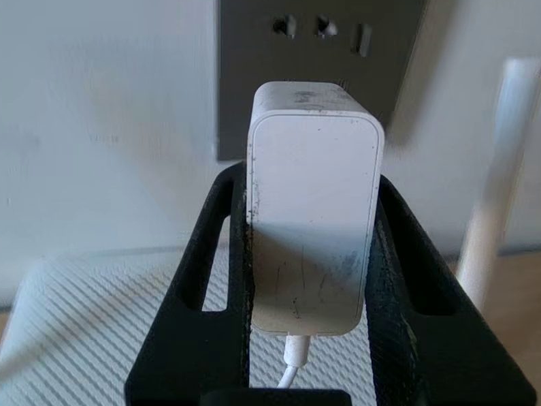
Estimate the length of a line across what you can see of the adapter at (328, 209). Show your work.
Actual size ≈ 2.8 cm
Edge pixels: (246, 204), (374, 213)
Size in the image = √((374 - 246)² + (213 - 204)²) = 128 px
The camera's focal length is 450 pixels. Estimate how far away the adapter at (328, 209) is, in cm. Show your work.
Distance = focal length · actual size / size in the image = 450 · 2.8 / 128 = 9.8 cm
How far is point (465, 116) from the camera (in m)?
0.24
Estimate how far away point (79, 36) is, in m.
0.18
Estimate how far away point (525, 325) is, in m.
0.26
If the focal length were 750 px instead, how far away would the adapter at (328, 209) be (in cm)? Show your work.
Distance = focal length · actual size / size in the image = 750 · 2.8 / 128 = 16.4 cm
